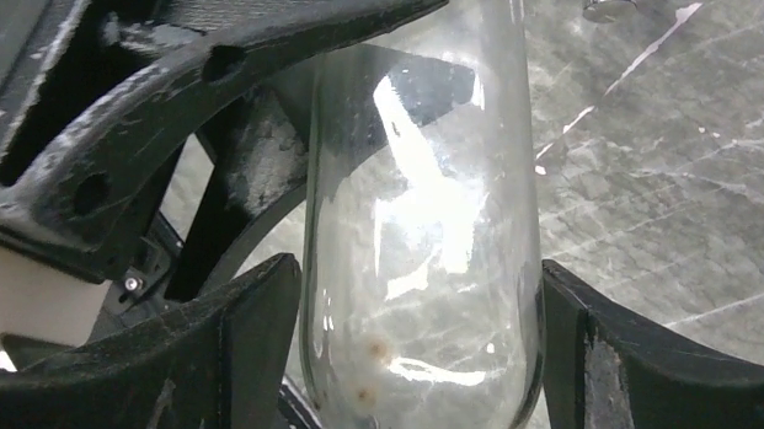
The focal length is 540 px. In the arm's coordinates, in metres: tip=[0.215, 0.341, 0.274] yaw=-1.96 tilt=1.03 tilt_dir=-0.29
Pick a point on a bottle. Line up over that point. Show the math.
Bottle: pixel (420, 327)
Where the gripper would land: (414, 268)
Error right in the picture ≈ 0.008 m
Error up in the picture ≈ -0.013 m
Picture right, in the arm's axes = (cos(yaw), sin(yaw)) = (cos(-1.96), sin(-1.96)) = (-0.379, -0.925)
Picture up, in the arm's axes = (-sin(yaw), cos(yaw)) = (0.925, -0.379)
Move = error right · picture right + error up · picture up = 0.008 · (-0.379, -0.925) + (-0.013) · (0.925, -0.379) = (-0.015, -0.002) m
Goal = tip + move = (0.215, 0.341) + (-0.015, -0.002) = (0.200, 0.339) m
Distance to move = √((-0.015)² + (-0.002)²) = 0.015 m
Lined up before the move (within 0.02 m)? 0.015 < 0.02, so yes
